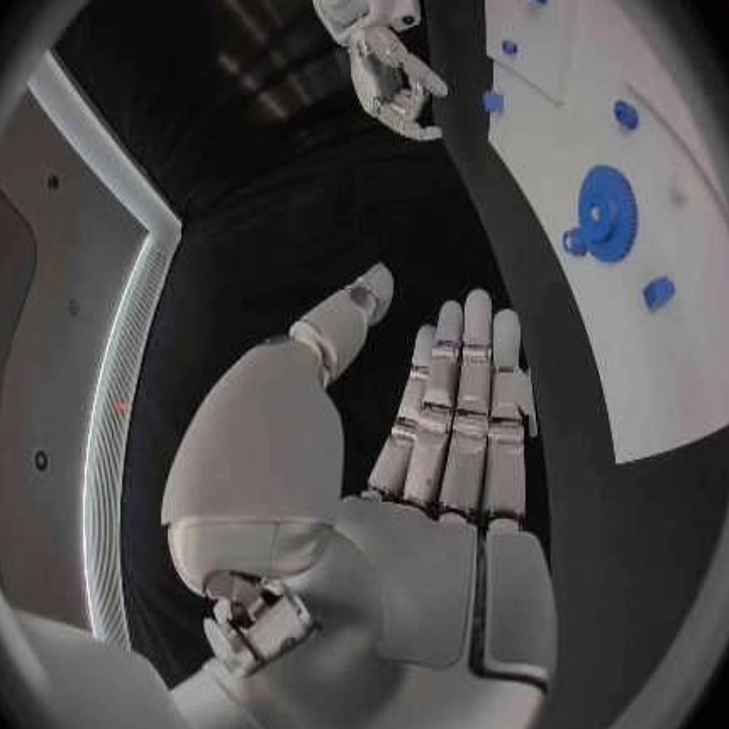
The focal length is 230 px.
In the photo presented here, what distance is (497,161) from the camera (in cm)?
26.7

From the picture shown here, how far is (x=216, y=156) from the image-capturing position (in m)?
1.185

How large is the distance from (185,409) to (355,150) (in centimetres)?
137.7

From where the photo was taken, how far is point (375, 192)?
3.063 ft

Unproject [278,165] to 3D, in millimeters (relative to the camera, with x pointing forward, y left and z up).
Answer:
(1306, 576, 1102)

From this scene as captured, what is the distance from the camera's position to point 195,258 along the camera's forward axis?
1.191 metres

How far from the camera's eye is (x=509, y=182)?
25.2 centimetres

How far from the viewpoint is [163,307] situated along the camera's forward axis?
3.682ft

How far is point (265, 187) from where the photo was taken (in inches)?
48.84

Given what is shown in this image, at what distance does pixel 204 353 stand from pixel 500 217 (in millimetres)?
1087

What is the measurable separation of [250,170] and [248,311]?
1.124 meters

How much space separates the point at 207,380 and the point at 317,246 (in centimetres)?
63.5

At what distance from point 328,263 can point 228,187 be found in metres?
1.258

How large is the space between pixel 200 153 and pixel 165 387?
1.331m

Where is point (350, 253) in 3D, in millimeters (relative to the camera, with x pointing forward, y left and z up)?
(846, 53, 339)

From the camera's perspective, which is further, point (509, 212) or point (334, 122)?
point (334, 122)

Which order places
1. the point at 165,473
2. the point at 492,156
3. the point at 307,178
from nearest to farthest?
the point at 492,156
the point at 165,473
the point at 307,178

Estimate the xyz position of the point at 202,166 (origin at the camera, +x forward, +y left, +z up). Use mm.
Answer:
(1196, 1162, 1162)

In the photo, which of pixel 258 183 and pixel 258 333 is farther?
pixel 258 183

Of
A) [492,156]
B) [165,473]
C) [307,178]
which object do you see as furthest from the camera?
[307,178]

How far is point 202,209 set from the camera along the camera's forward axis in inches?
55.07

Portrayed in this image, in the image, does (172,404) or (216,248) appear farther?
(216,248)

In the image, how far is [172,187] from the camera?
1199 mm
